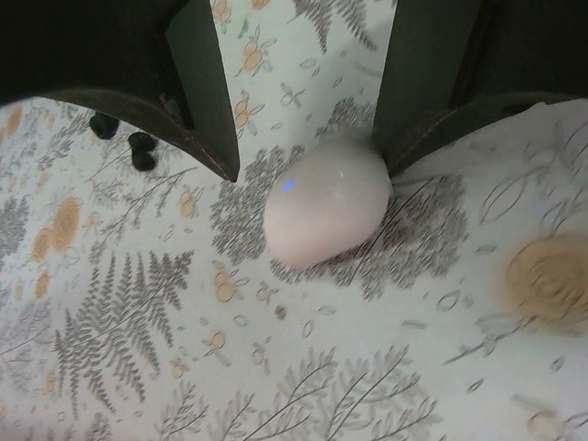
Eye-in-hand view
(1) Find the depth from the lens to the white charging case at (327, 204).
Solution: 12.7 cm
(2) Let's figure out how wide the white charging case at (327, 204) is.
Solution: 5.6 cm
